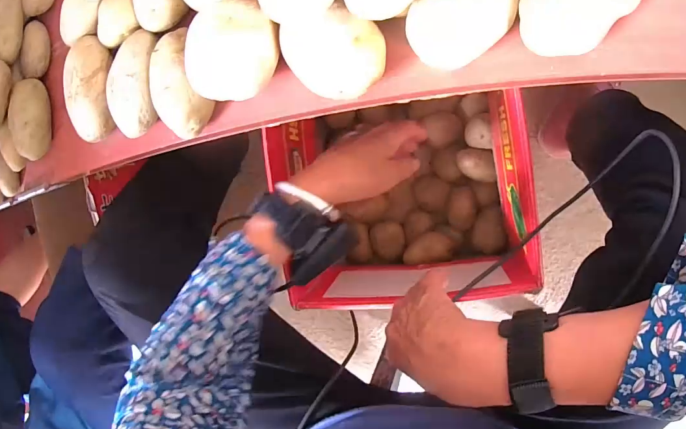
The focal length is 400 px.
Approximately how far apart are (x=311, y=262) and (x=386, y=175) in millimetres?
99

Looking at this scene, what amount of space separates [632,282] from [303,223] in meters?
0.242

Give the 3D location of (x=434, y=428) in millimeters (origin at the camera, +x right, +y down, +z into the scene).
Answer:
(66, 176, 289)

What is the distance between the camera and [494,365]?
0.198 metres

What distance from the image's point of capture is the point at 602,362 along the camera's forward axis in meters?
0.165

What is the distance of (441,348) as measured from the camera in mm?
227

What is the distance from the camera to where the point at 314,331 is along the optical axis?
32.10 inches

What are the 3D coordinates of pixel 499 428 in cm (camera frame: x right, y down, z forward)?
(11.3, 17.2, 26.5)

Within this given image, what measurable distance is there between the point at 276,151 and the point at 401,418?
0.299 meters

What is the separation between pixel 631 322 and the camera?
0.160 metres

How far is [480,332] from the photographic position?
8.45 inches

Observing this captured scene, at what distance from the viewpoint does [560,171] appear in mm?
557

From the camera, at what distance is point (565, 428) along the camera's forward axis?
25.1cm

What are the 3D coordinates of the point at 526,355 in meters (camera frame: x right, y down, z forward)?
(0.096, 0.079, 0.192)

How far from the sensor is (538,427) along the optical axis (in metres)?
0.261
